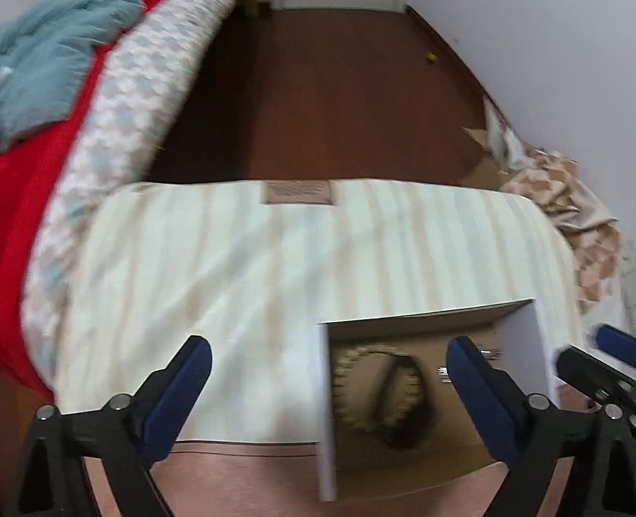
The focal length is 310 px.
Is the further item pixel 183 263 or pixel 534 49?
pixel 534 49

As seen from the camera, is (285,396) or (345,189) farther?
(345,189)

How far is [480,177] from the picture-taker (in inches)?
28.22

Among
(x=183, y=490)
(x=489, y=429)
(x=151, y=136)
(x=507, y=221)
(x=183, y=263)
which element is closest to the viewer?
(x=489, y=429)

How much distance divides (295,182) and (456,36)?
1547mm

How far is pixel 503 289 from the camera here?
27.6 centimetres

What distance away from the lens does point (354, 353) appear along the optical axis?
24.4 cm

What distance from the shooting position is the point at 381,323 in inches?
8.09

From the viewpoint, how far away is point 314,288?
0.272m

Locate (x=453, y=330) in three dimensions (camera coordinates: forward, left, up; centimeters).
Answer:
(25.4, -12.4, -6.7)

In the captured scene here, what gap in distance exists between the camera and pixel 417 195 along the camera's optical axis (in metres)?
0.318

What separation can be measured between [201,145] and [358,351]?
946 millimetres

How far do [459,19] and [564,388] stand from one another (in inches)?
65.59

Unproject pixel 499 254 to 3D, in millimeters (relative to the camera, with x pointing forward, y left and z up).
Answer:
(291, -200, 3)

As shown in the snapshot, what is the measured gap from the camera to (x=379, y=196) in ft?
1.036

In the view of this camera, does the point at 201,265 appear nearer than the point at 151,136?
Yes

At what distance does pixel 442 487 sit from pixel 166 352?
10.86 inches

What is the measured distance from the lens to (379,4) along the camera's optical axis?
155.3 cm

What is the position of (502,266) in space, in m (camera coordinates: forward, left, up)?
(0.286, -0.199, -0.010)

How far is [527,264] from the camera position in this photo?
285 millimetres

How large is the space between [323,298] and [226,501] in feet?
0.684

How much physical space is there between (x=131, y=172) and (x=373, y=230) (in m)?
0.344

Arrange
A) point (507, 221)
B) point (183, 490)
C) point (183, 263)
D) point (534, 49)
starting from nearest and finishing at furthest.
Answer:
point (183, 490)
point (183, 263)
point (507, 221)
point (534, 49)
